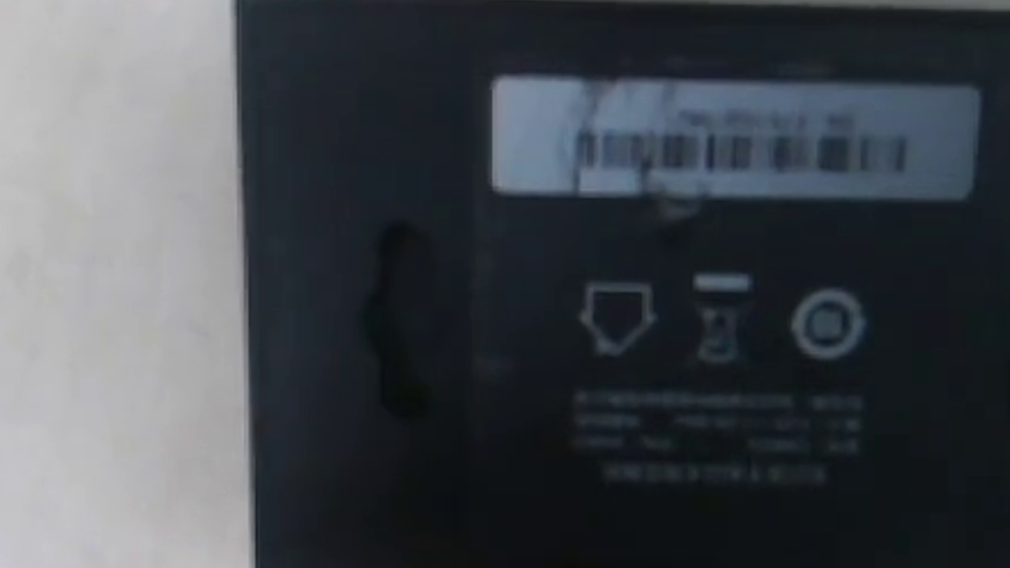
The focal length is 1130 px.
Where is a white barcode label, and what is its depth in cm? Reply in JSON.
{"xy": [693, 139], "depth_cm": 8.7}
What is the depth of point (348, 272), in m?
0.090
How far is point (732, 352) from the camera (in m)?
0.090
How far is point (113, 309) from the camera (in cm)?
12.0
